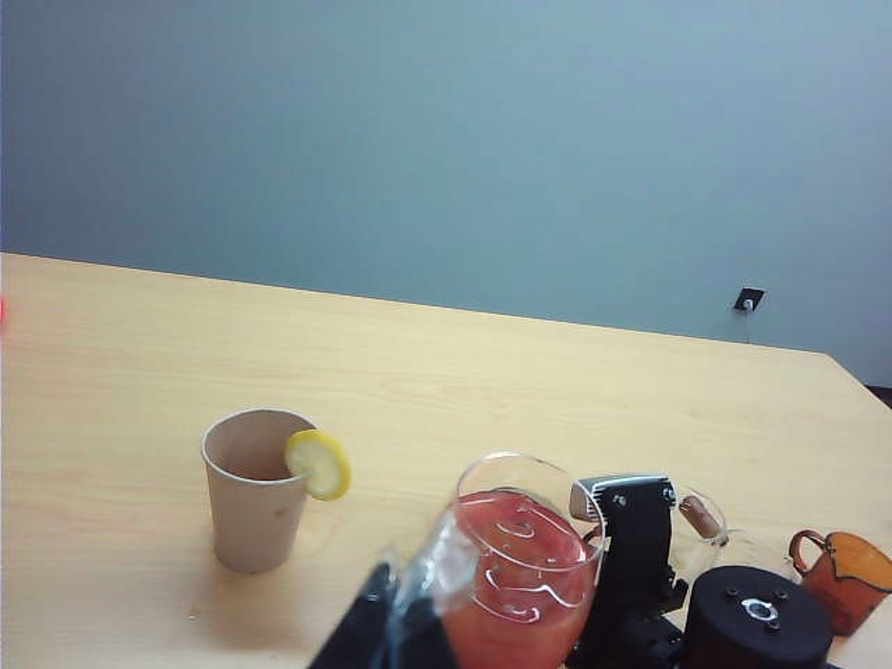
the lemon slice at pixel 314,453 L/R of the jaws	left
the lemon slice at pixel 314,453 along-axis offset from the fingertips (cm)	24.4
